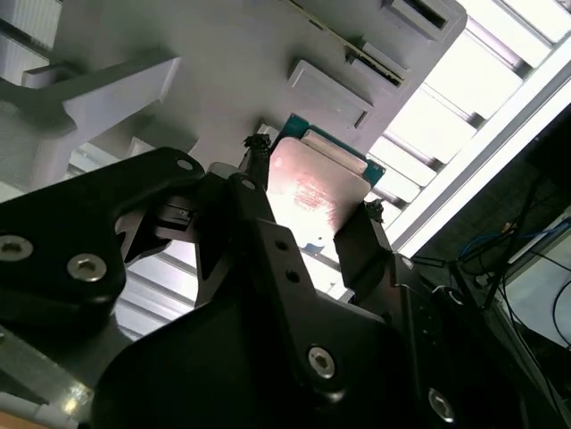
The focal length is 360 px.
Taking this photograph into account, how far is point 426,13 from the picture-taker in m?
0.192

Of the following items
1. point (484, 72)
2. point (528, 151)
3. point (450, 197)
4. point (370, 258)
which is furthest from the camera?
point (528, 151)

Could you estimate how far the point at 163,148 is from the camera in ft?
0.357

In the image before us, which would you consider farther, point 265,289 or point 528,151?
point 528,151

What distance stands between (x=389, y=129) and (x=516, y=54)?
0.289 ft

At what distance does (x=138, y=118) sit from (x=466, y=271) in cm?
130.4

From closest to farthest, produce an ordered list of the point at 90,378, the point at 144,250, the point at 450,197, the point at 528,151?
the point at 90,378, the point at 144,250, the point at 450,197, the point at 528,151

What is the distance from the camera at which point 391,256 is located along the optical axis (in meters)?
0.123

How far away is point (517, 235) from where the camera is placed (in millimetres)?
1057

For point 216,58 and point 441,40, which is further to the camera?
point 216,58

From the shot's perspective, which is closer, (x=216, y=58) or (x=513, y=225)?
(x=216, y=58)

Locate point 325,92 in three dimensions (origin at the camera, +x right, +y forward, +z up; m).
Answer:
(0.026, 0.224, 0.076)

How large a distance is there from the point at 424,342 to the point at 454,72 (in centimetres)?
20.8

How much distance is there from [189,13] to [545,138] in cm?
121.1

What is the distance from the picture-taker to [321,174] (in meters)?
0.140

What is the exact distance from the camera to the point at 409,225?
292 mm

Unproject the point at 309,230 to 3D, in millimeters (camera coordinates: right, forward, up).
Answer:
(11, 153, -7)

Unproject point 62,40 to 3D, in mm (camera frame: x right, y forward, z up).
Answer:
(-146, 230, 113)

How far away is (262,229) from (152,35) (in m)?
0.196

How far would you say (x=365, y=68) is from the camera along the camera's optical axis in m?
0.205

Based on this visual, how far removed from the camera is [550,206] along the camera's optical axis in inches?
45.89

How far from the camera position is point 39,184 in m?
0.124

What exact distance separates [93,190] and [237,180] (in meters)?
0.041
